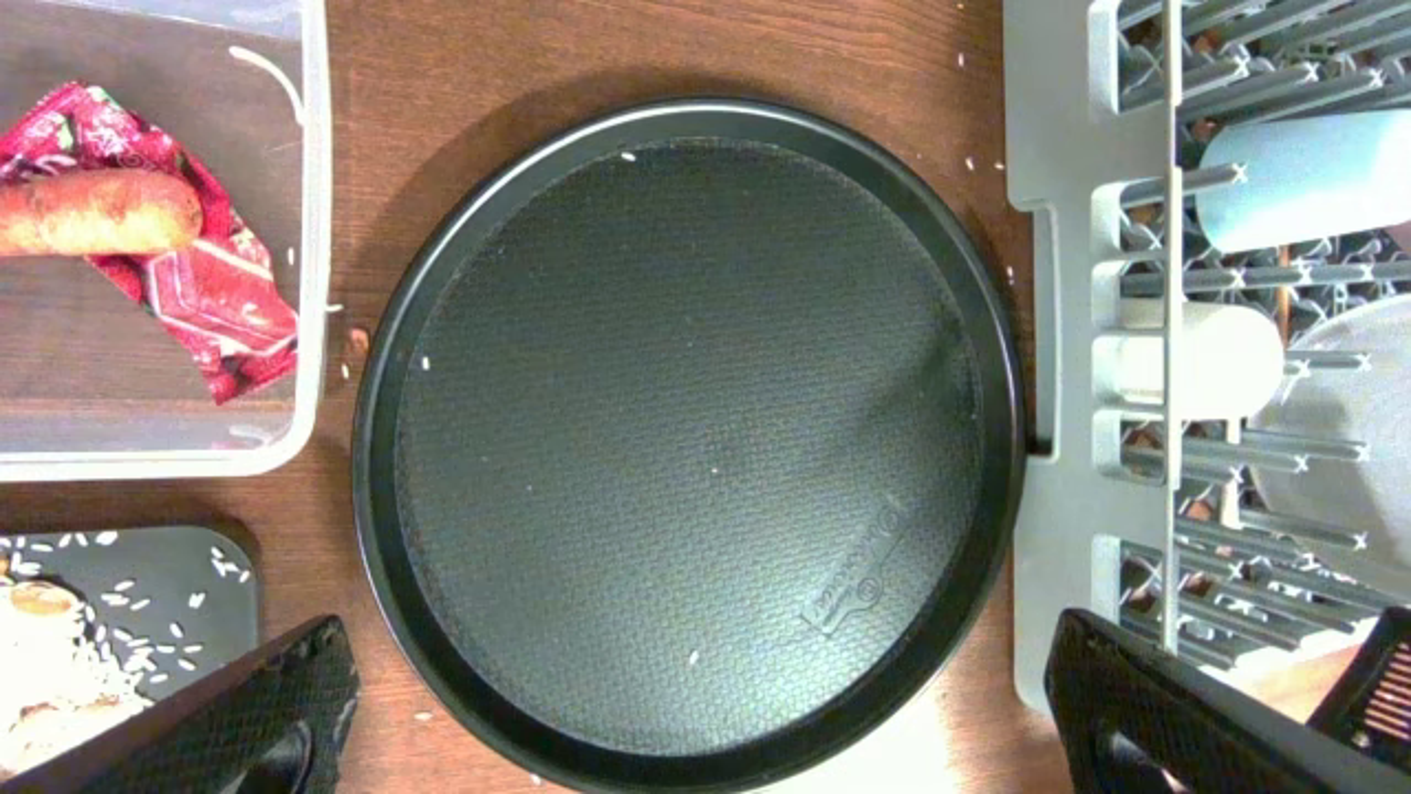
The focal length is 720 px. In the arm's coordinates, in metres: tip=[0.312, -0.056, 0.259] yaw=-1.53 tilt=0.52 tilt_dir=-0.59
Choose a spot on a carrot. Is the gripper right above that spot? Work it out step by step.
Carrot: at (124, 210)
Where the gripper would land: (528, 441)
Gap right in the image ≈ -0.151 m
Gap up in the image ≈ 0.092 m
Image right, in the arm's axes = (cos(yaw), sin(yaw)) = (cos(-1.53), sin(-1.53)) = (0.041, -0.999)
Image up, in the arm's axes = (-sin(yaw), cos(yaw)) = (0.999, 0.041)
Move = gap right × image right + gap up × image up = -0.151 × (0.041, -0.999) + 0.092 × (0.999, 0.041) = (0.086, 0.155) m
Goal = tip + move = (0.312, -0.056) + (0.086, 0.155) = (0.398, 0.099) m
Distance to move = √(0.086² + 0.155²) = 0.177 m
Lined up (within 0.02 m)? 0.177 ≥ 0.02, so no
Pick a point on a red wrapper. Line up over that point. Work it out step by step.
Red wrapper: at (203, 287)
Where the gripper would land: (528, 441)
Gap right in the image ≈ -0.132 m
Gap up in the image ≈ 0.066 m
Image right, in the arm's axes = (cos(yaw), sin(yaw)) = (cos(-1.53), sin(-1.53)) = (0.041, -0.999)
Image up, in the arm's axes = (-sin(yaw), cos(yaw)) = (0.999, 0.041)
Move = gap right × image right + gap up × image up = -0.132 × (0.041, -0.999) + 0.066 × (0.999, 0.041) = (0.061, 0.135) m
Goal = tip + move = (0.312, -0.056) + (0.061, 0.135) = (0.373, 0.079) m
Distance to move = √(0.061² + 0.135²) = 0.148 m
Lined up before moving (within 0.02 m)? 0.148 ≥ 0.02, so no
